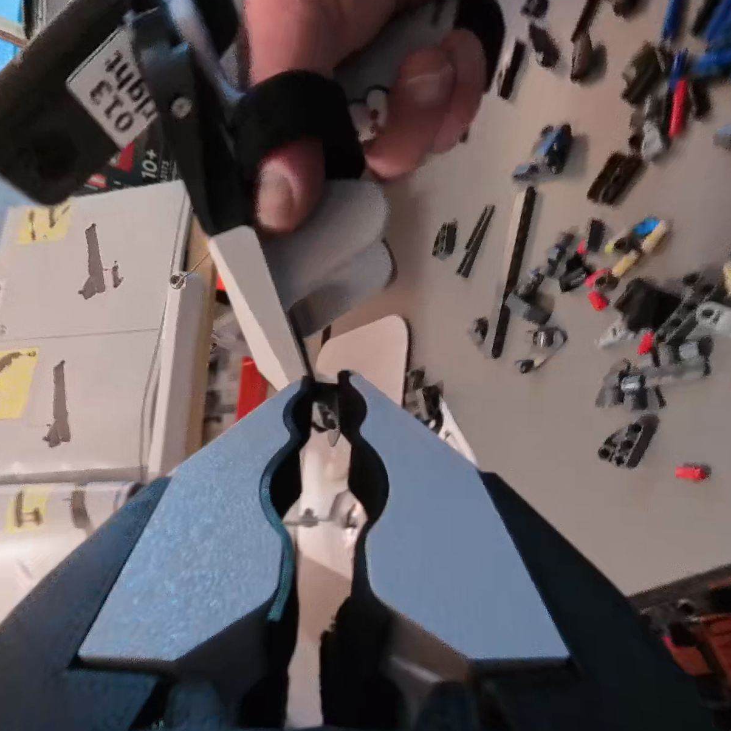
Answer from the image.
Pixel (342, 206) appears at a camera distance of 168 mm.
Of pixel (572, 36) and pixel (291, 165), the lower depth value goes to pixel (291, 165).
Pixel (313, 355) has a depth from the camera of 557 mm.
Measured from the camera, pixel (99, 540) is 74 mm away.
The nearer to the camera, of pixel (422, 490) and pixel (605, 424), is pixel (422, 490).
